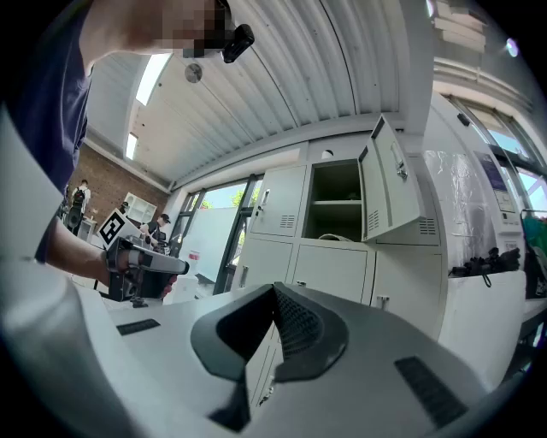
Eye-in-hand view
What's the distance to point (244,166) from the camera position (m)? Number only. 2.016
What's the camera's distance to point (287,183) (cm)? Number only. 71.1
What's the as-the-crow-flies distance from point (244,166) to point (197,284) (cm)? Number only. 186.0
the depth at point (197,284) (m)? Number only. 1.362
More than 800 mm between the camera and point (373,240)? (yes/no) no
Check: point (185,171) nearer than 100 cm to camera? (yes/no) no
